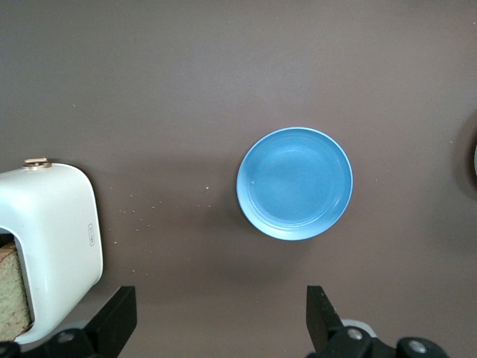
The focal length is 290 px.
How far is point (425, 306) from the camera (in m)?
0.59
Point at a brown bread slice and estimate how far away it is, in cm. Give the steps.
Pixel: (11, 294)
Opposite edges: (15, 247), (15, 337)
Apparent size = 337 - 247 = 90 px
Actual size ≈ 11.7 cm
Distance = focal length × actual size / apparent size = 290 × 11.7 / 90 = 37.7 cm
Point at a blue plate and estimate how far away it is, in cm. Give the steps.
Pixel: (294, 183)
Opposite edges: (236, 183), (352, 183)
Apparent size = 352 - 236 = 116 px
Actual size ≈ 19.9 cm
Distance = focal length × actual size / apparent size = 290 × 19.9 / 116 = 49.8 cm
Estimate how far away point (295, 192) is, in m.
0.51
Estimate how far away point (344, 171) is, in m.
0.49
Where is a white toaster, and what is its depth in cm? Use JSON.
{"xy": [56, 239], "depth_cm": 38.5}
